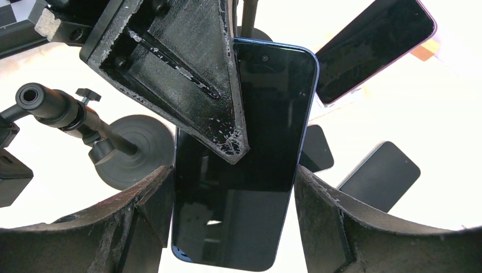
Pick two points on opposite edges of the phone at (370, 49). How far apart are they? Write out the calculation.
Actual size ≈ 6.9 cm
Edges: (351, 21), (383, 68)
Size in pixels = √((383 − 351)² + (68 − 21)²) = 57 px
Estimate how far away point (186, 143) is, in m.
0.139
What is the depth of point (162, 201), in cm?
12.2
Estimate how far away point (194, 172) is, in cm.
14.5
